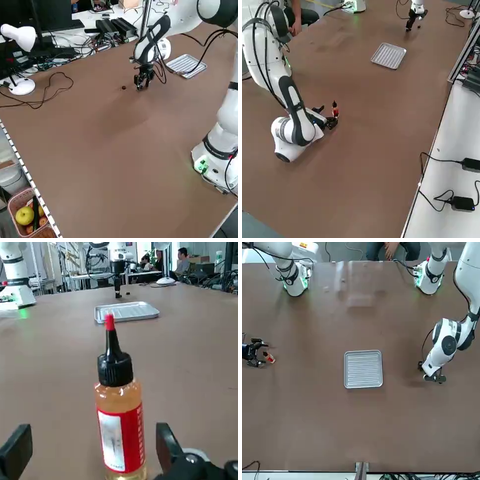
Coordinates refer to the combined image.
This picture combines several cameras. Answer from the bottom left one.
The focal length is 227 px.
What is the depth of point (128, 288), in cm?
158.0
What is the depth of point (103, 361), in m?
0.138
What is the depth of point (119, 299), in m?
1.127
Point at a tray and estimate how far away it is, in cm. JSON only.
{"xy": [126, 311], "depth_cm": 78.9}
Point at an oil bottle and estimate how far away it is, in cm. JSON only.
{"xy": [119, 415], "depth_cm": 14.0}
